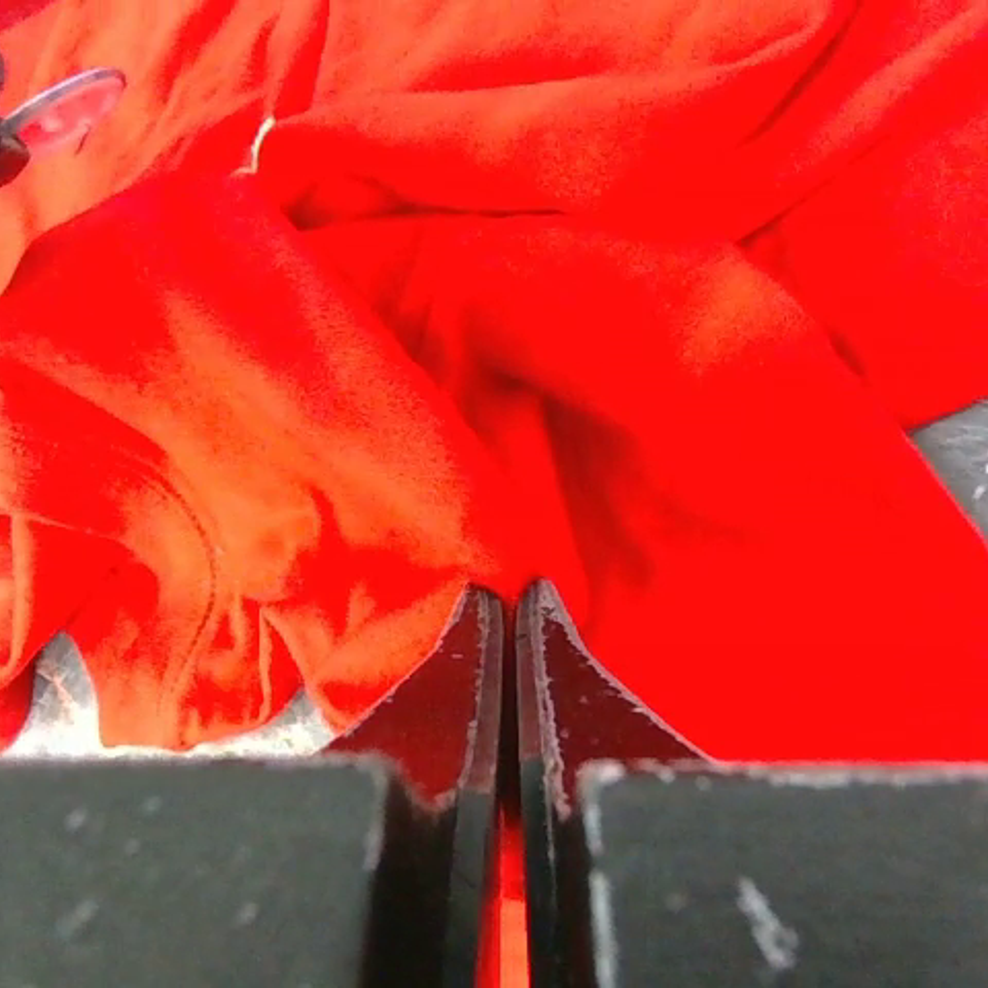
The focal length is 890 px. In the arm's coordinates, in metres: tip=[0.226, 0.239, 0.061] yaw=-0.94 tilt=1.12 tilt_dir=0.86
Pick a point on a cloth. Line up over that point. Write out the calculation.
Cloth: pixel (511, 324)
Going straight down, the gripper lands at: (603, 609)
Error right in the picture ≈ -0.012 m
Error up in the picture ≈ 0.060 m
Picture right, in the arm's axes = (cos(yaw), sin(yaw)) = (cos(-0.94), sin(-0.94)) = (0.590, -0.808)
Picture up, in the arm's axes = (-sin(yaw), cos(yaw)) = (0.808, 0.590)
Move = error right × picture right + error up × picture up = -0.012 × (0.590, -0.808) + 0.060 × (0.808, 0.590) = (0.041, 0.045) m
Target = tip + move = (0.226, 0.239) + (0.041, 0.045) = (0.267, 0.284) m
Length of the move = √(0.041² + 0.045²) = 0.061 m
Lined up before the move (within 0.02 m)? 0.061 ≥ 0.02, so no
